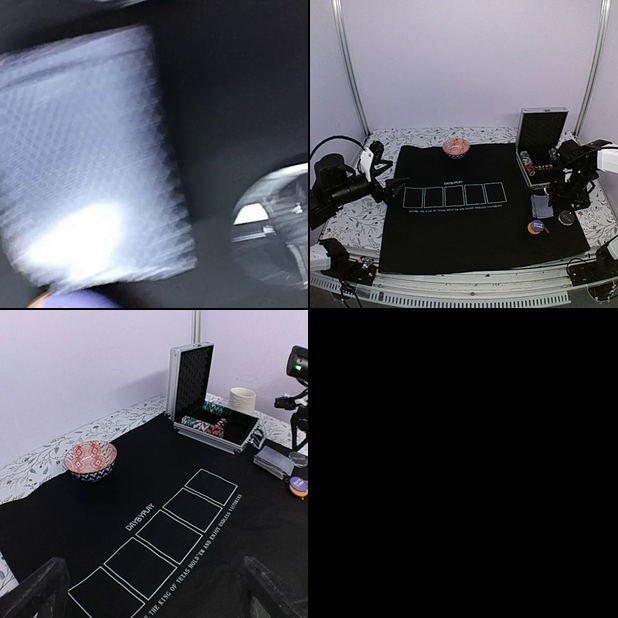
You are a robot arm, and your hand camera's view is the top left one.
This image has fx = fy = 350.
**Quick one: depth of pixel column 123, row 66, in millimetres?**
Around 111 millimetres

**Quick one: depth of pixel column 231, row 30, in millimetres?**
Around 125 millimetres

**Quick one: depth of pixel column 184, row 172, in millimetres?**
Around 145 millimetres

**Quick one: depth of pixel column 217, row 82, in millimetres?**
Around 132 millimetres

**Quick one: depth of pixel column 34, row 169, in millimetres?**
Around 125 millimetres

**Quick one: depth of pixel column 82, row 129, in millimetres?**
Around 118 millimetres

